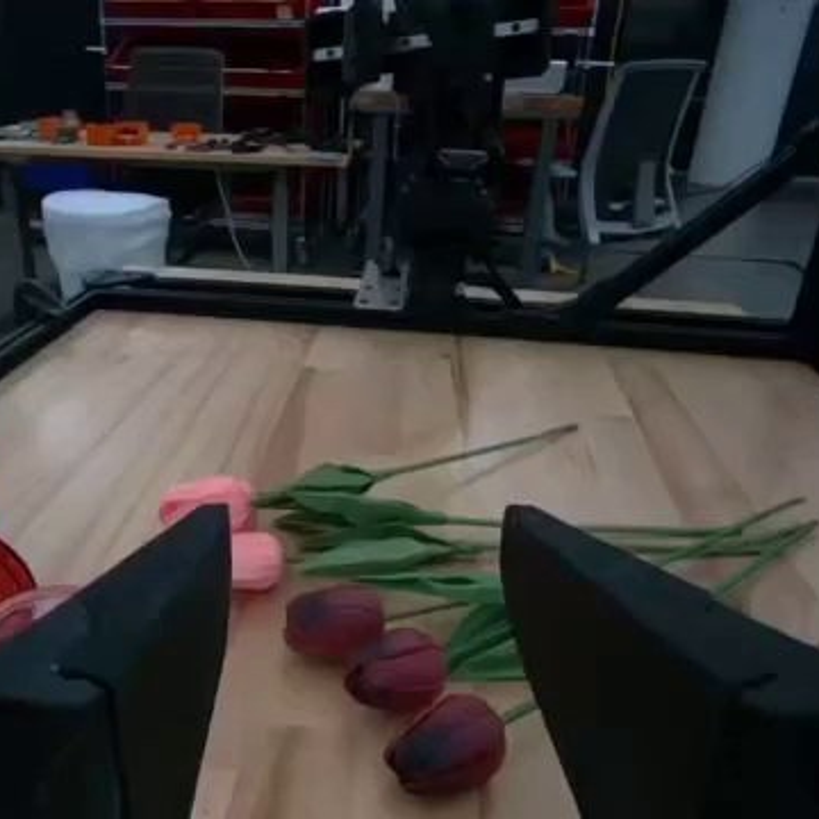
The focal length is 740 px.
**Should the gripper move down or up in the image to line up with the green leaf located at (374,556)?**
Down.

**If the gripper moves 600 millimeters forward, will its fingertips overshoot the green leaf located at (374,556)? Write 1 for yes and 0 for no.**
1

